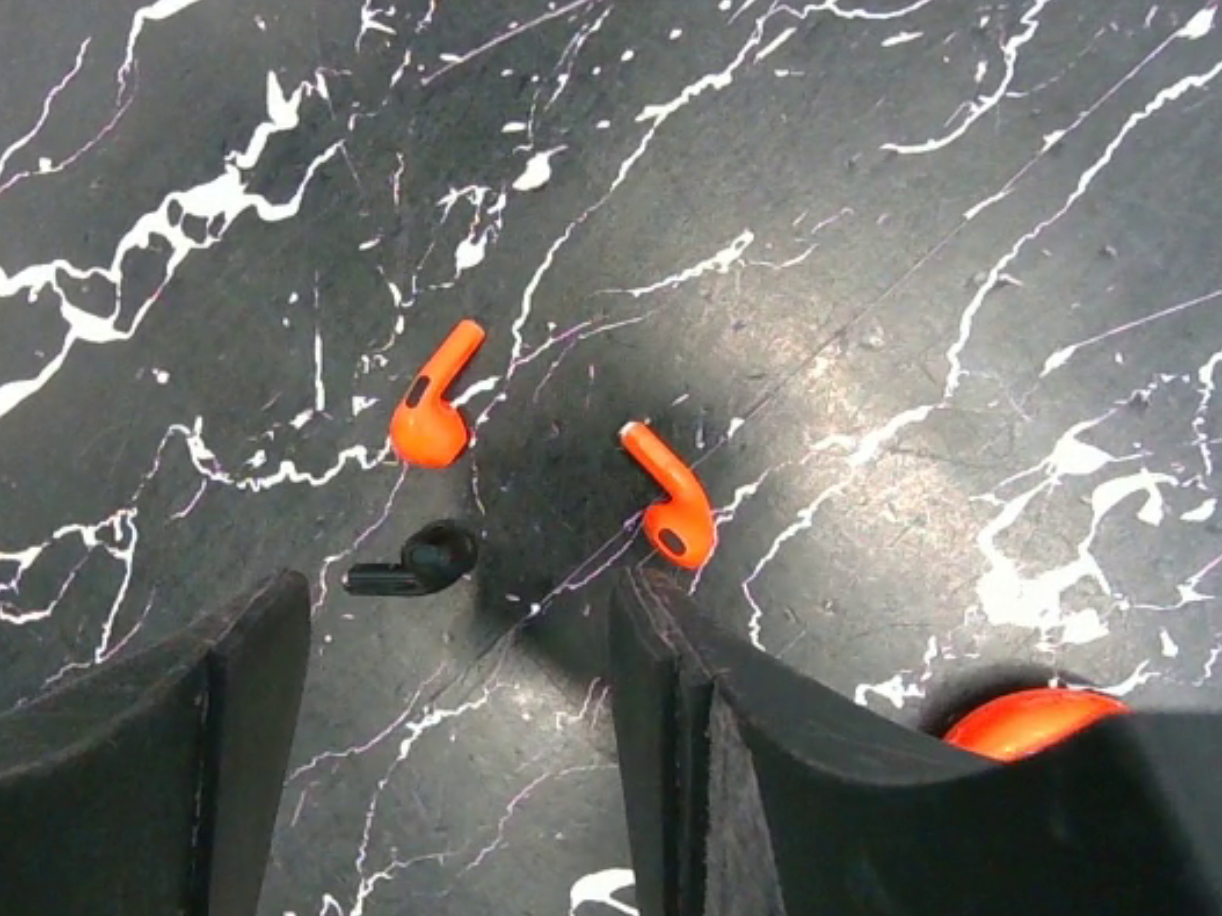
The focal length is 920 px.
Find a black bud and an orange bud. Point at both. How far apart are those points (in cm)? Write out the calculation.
Black bud: at (413, 569), depth ≈ 19.7 cm
Orange bud: at (437, 409), depth ≈ 19.5 cm
Gap across the image ≈ 3.5 cm
Depth gap = 19.7 − 19.5 = 0.2 cm
Total distance = √(gap across the image² + depth gap²) = √(3.5² + 0.2²) = 3.5 cm
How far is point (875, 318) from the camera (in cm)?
18.5
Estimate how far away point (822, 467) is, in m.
0.189
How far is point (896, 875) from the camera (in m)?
0.051
